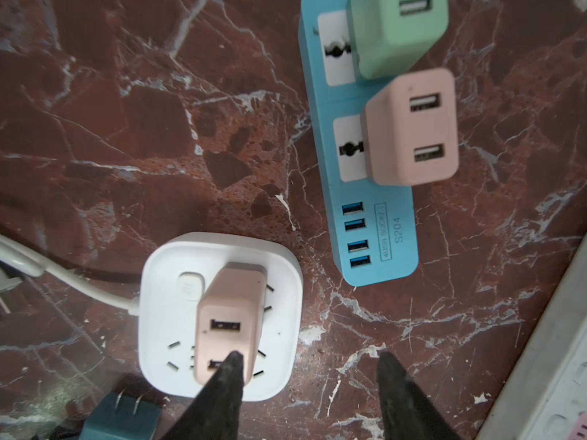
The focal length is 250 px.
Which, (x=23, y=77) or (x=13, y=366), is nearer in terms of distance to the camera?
(x=23, y=77)

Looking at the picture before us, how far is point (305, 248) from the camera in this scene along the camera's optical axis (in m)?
0.18

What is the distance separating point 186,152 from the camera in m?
0.17

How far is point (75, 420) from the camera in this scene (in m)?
0.20

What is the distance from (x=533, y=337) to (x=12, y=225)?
0.39 m

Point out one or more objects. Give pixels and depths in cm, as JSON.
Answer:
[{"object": "worktop", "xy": [117, 153], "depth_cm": 17.1}, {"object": "white square socket block", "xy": [284, 274], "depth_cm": 15.2}]

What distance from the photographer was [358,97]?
137 mm

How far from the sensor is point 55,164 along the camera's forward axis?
0.563 feet

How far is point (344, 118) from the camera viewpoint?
139 millimetres

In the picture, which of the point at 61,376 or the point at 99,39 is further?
the point at 61,376

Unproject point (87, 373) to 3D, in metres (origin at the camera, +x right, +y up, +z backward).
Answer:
(-0.153, -0.108, -0.194)

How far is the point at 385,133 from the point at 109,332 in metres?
0.22

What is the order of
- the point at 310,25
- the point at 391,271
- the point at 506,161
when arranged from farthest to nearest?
the point at 506,161
the point at 391,271
the point at 310,25

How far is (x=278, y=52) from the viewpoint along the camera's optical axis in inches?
6.39

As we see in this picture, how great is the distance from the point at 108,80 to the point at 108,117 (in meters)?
0.02

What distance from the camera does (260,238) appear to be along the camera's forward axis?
0.18m

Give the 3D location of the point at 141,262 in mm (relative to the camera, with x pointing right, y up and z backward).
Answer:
(-107, -28, -182)

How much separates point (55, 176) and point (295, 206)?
15.9 cm
